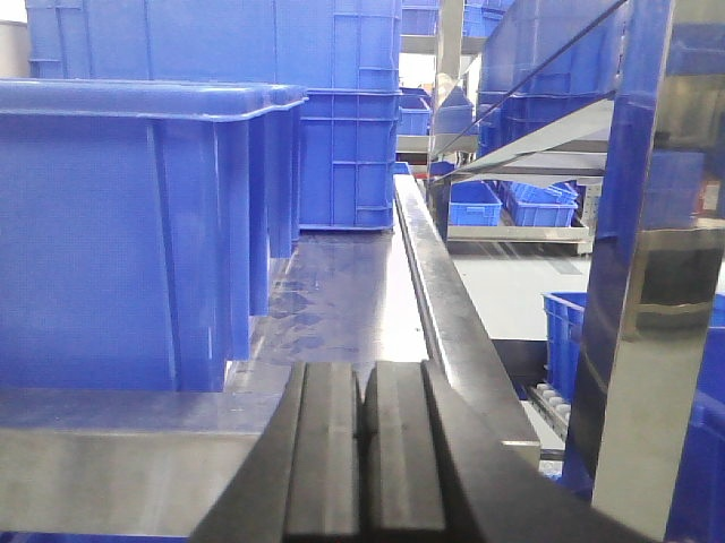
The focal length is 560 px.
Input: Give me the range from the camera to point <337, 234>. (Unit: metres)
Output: 0.676
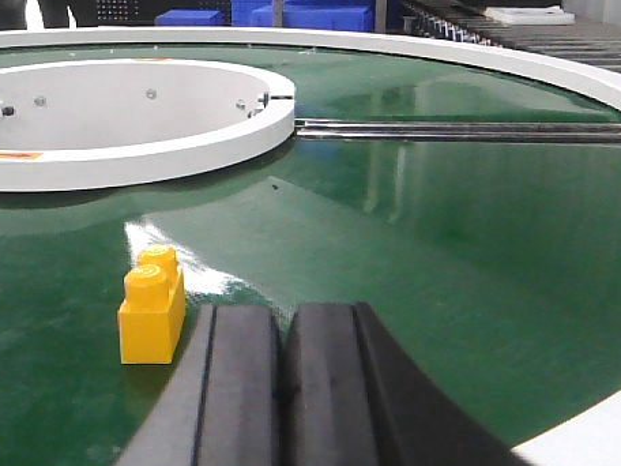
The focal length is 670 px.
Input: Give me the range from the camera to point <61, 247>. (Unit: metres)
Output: 0.582
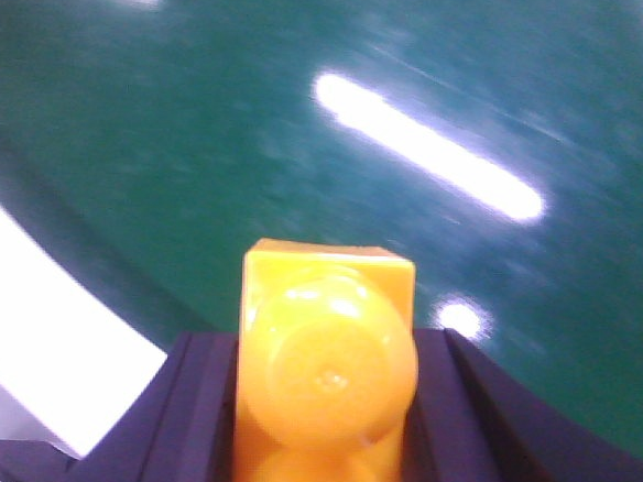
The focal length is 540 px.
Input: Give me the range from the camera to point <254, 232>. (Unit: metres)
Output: 0.355
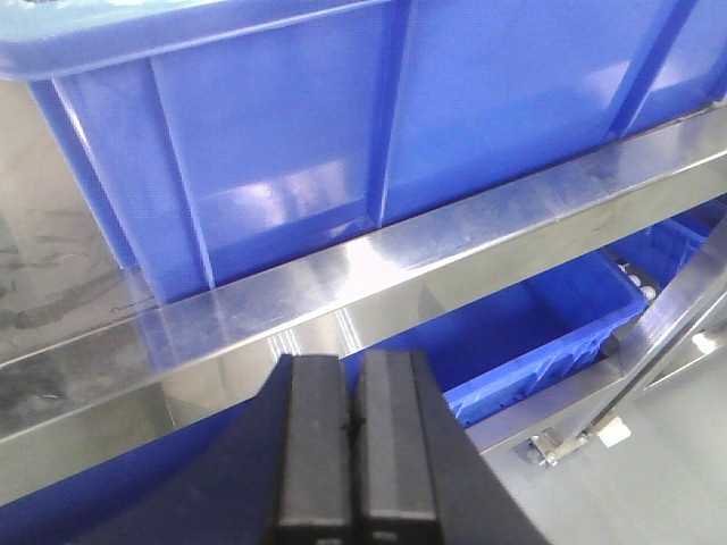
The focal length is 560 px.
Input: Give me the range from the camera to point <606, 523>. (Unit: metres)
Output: 1.046
